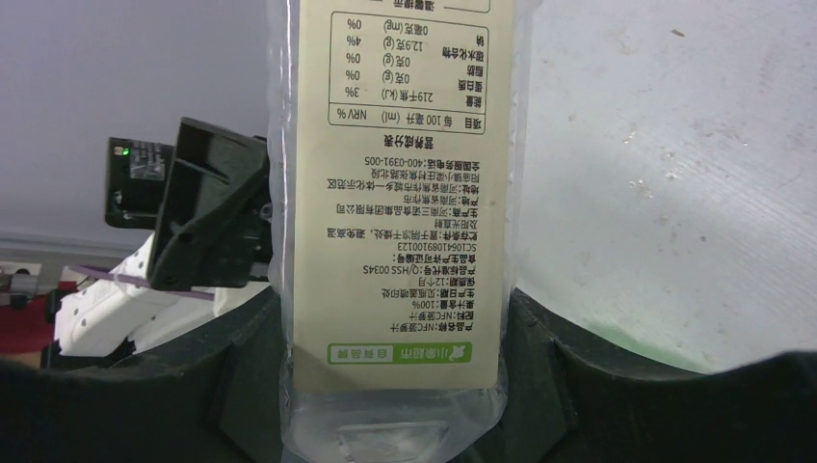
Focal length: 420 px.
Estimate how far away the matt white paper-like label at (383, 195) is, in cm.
10.3
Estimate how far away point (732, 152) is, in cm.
32.7
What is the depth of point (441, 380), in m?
0.107
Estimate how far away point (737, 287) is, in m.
0.313
